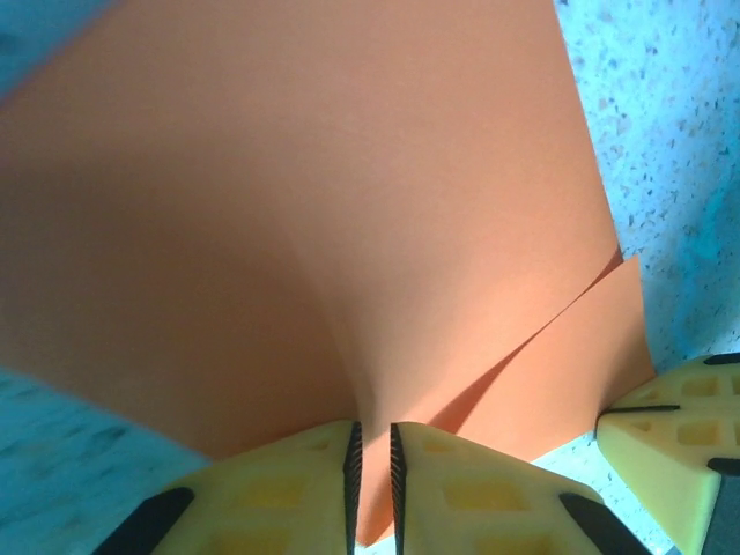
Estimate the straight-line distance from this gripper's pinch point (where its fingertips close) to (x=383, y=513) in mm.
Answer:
28

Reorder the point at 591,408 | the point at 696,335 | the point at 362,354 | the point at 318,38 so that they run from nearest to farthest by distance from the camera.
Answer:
the point at 318,38, the point at 362,354, the point at 591,408, the point at 696,335

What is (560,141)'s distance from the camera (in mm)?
95

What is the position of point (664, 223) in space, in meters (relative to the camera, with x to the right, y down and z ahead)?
(0.084, -0.015, 0.127)

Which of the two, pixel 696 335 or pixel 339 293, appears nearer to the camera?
pixel 339 293

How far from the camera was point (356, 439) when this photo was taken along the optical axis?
84mm

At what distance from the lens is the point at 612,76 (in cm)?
9.6

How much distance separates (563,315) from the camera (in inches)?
4.59

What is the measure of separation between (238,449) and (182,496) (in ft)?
0.07

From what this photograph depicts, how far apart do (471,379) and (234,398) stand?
56 mm

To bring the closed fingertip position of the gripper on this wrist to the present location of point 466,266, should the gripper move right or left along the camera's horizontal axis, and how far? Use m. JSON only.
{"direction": "right", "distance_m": 0.019}

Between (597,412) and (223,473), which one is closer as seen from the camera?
(223,473)

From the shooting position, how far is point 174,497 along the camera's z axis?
6.1 centimetres

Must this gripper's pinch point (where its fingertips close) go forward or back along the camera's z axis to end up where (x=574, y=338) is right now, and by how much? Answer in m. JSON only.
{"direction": "forward", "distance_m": 0.030}

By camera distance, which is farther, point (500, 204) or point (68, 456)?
point (500, 204)

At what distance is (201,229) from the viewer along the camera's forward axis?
2.57 inches

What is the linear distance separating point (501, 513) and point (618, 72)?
92 millimetres

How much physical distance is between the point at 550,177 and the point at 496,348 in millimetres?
41

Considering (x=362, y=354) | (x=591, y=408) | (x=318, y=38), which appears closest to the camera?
(x=318, y=38)

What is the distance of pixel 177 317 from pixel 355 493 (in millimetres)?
50

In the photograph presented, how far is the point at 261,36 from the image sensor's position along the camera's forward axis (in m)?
0.06

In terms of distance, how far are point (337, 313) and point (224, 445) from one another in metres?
0.03

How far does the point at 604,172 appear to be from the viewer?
10.6 cm

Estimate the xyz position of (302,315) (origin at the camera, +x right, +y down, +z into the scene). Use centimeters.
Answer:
(-1.2, 0.7, 7.9)

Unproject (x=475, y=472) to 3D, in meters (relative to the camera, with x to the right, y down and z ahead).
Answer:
(0.016, 0.030, 0.069)

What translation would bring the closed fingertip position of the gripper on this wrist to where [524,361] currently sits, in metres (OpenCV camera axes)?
(0.038, -0.013, 0.021)

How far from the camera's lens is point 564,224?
10.5cm
